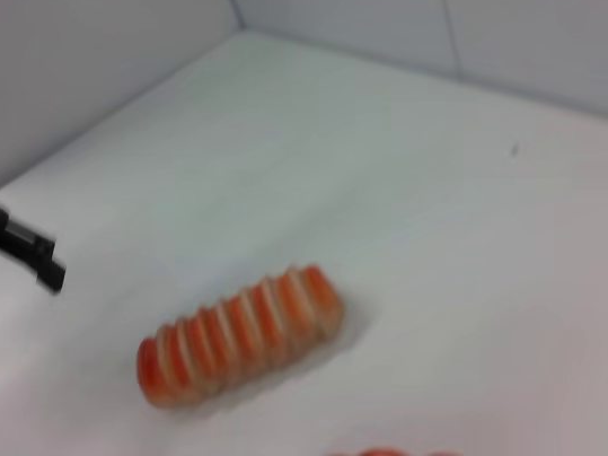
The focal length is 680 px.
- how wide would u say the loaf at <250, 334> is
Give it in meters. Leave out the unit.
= 0.062
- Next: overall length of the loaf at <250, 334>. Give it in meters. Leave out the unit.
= 0.160
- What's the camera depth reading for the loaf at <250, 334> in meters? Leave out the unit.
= 0.498
